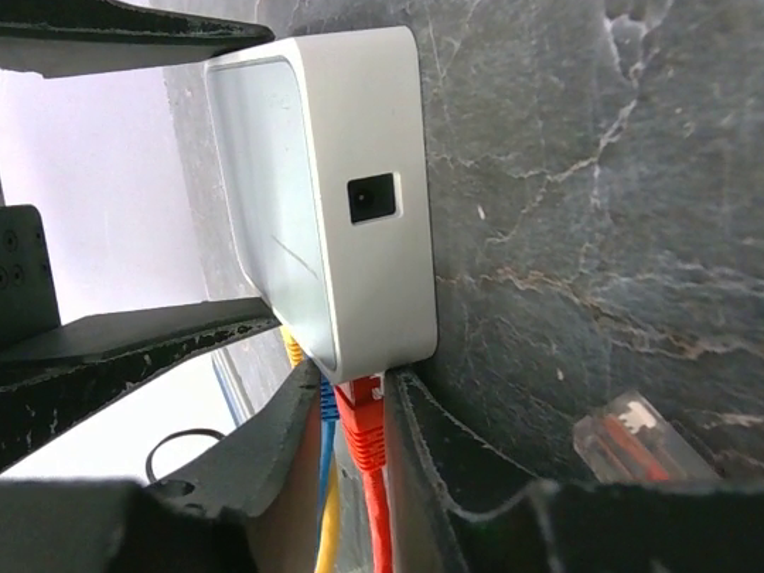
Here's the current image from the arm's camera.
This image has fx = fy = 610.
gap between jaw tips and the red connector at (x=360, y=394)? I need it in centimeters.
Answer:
0.8 cm
